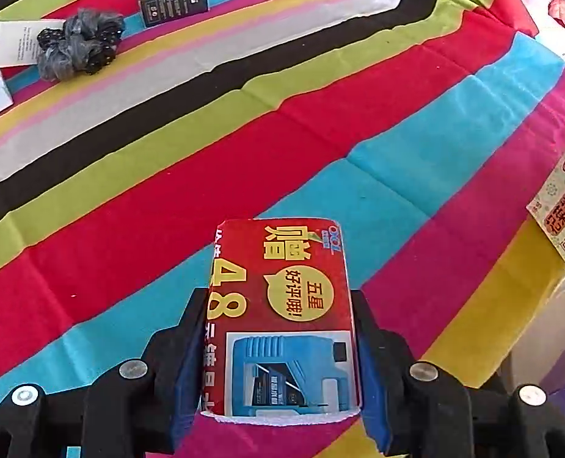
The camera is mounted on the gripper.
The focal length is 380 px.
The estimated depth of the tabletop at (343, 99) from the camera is 25.6 cm.
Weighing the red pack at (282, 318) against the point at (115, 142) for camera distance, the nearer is the red pack at (282, 318).
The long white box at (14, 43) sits 28.2 cm from the camera.
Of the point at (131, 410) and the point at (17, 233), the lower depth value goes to the point at (131, 410).
